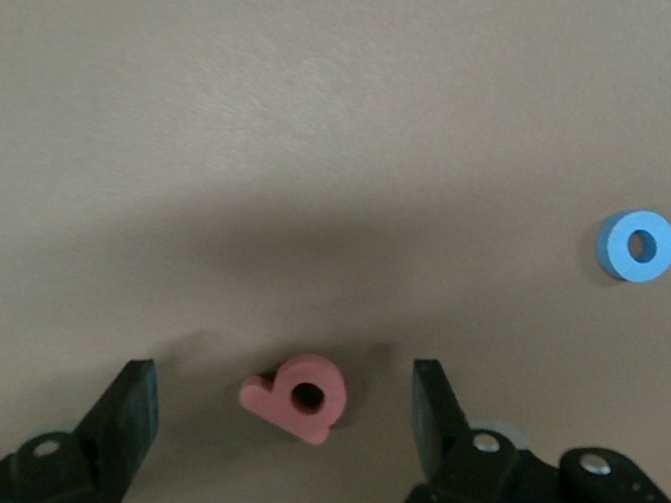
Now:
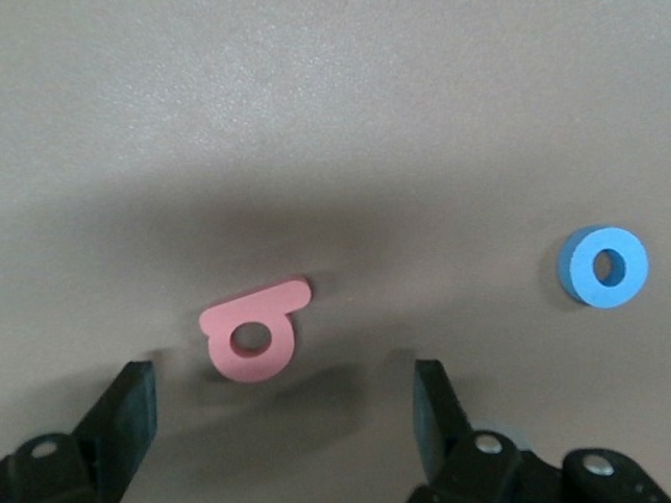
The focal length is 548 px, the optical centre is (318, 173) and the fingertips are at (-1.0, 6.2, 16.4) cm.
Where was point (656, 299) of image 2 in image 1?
out of view
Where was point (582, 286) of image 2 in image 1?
[619, 263]
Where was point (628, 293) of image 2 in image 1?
[659, 268]
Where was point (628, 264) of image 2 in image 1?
[658, 243]
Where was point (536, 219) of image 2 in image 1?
[573, 206]
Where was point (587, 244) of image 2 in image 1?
[621, 226]
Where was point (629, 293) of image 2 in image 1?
[660, 268]
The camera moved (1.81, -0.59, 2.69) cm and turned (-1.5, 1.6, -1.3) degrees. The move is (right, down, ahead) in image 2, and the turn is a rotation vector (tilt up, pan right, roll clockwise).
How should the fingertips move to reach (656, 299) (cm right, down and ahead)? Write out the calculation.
In image 1: out of view, so can't triangulate
Depth ≈ 17.3 cm
Right of the camera = (x - centre x) · depth / focal length = (656 - 318) · 17.3 / 548 = 10.7 cm
Down from the camera = (y - centre y) · depth / focal length = (299 - 173) · 17.3 / 548 = 4.0 cm
From the fingertips = (right, down, depth) - fingertips = (10.7, 4.0, 17.3) - (-1.0, 6.2, 16.4) = (11.7, -2.2, 0.9) cm
If I closed now, would that point be between the fingertips? no
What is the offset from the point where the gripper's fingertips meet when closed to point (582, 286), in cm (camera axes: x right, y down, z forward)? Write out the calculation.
In image 1: (619, 263)
Lens distortion: small
With the camera's turn undone = (619, 263) rotated by (1.5, -1.6, 1.3) degrees = (596, 254)
Parallax in y = 254 - 286 = -32 px
Pixels from centre = 254 - 173 = 81 px
Depth = (focal length · move down - pixels from centre · move ahead) / parallax = (548 · (-0.59) - 81 · 2.69) / (-32) = (-323.32 - 217.89) / (-32) = -541.21 / (-32) = 16.9 cm
Right of the camera = (x - centre x) · depth / focal length = (582 - 318) · 16.9 / 548 = 8.1 cm
Down from the camera = (y - centre y) · depth / focal length = (286 - 173) · 16.9 / 548 = 3.5 cm
From the fingertips = (right, down, depth) - fingertips = (8.1, 3.5, 16.9) - (-1.0, 6.2, 16.4) = (9.1, -2.7, 0.5) cm
If I closed now, would that point be between the fingertips? no
